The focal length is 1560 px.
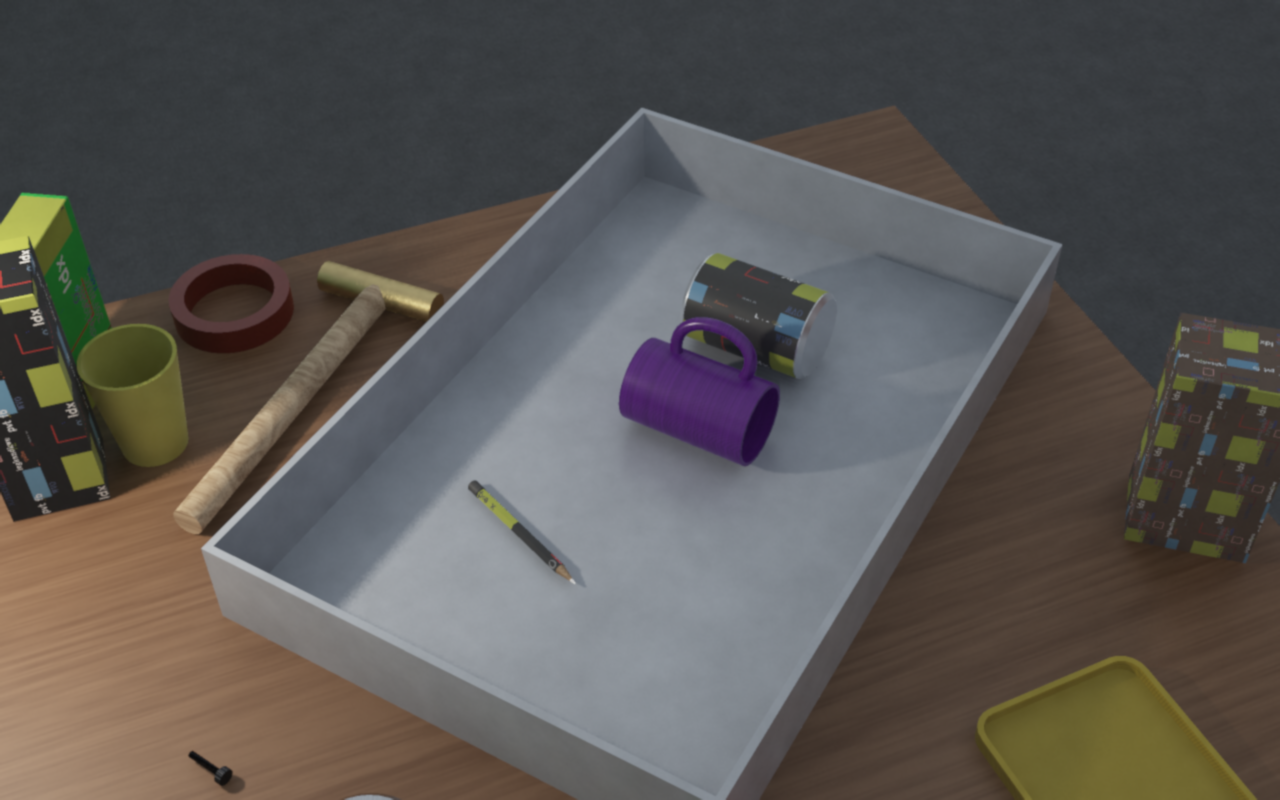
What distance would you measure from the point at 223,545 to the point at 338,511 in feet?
0.40

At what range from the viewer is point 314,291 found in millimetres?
1367

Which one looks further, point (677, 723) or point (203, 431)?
point (203, 431)

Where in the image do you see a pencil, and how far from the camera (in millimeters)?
(519, 530), 1156 millimeters

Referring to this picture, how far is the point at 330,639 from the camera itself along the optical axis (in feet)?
3.44

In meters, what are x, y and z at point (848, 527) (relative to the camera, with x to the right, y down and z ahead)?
(0.156, 0.095, 1.167)

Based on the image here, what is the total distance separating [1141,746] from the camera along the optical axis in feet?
3.38

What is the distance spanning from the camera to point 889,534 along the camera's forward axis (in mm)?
1078

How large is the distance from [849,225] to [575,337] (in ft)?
0.88

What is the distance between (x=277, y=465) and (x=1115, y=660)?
64.0 cm

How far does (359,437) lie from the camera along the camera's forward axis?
1185 mm

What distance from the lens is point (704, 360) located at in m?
1.20

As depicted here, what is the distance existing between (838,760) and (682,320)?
15.80 inches

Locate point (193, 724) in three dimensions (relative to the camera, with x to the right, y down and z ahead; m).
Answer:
(-0.301, 0.219, 1.053)

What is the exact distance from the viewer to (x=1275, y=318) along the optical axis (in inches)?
89.89

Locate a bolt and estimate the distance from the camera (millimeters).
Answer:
(219, 774), 1013 millimeters

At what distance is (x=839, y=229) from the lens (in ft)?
4.57

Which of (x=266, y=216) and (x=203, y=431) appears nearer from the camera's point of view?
(x=203, y=431)

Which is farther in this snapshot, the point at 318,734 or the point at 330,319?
the point at 330,319
